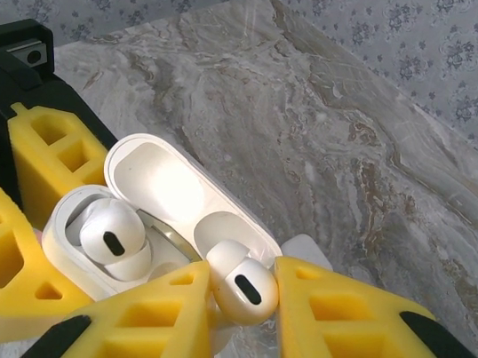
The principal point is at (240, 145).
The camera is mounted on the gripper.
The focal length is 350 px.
Where would the lid be in the camera's coordinate system (x right, y down, z forward)? Give x, y, z in cm.
(-1.7, 1.1, 9.6)
Give the 3D coordinates of the seated earbud relative to the camera origin, in cm, with the axis convention x right, y down, z forward.
(-3.0, 2.2, 8.3)
